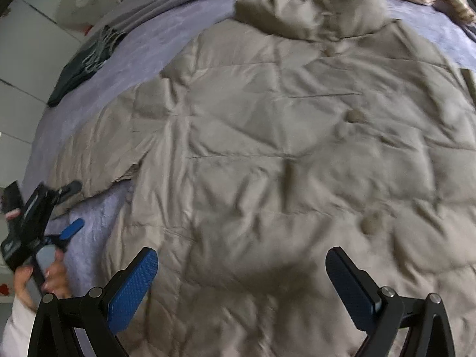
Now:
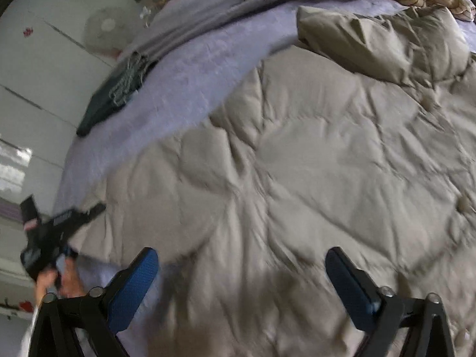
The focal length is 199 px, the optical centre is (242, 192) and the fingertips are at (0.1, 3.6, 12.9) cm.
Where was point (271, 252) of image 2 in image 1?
[191, 150]
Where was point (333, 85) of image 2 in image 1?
[248, 43]
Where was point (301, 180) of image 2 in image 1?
[214, 103]
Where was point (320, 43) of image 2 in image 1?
[245, 15]
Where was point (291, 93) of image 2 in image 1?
[216, 50]
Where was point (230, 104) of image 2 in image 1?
[174, 61]
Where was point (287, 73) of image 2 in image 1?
[216, 37]
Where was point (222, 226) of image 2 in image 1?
[159, 137]
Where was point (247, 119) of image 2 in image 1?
[184, 69]
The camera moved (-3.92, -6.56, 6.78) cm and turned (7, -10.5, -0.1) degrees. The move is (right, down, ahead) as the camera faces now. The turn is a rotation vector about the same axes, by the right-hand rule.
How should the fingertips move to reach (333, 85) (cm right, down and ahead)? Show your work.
In image 1: (248, 43)
Lens distortion: too large to triangulate
Depth by eye ≈ 15.8 cm
Right of the camera ≈ 8.8 cm
Down from the camera ≈ -10.3 cm
Offset = (right, down, depth) - fingertips = (8.8, -10.3, 15.8) - (0.1, 3.6, 12.9) = (8.7, -13.9, 2.9) cm
Between the fingers? no
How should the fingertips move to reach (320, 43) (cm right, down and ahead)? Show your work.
In image 1: (245, 15)
Lens distortion: too large to triangulate
Depth by eye ≈ 15.6 cm
Right of the camera ≈ 8.3 cm
Down from the camera ≈ -15.8 cm
Offset = (right, down, depth) - fingertips = (8.3, -15.8, 15.6) - (0.1, 3.6, 12.9) = (8.2, -19.4, 2.7) cm
Between the fingers? no
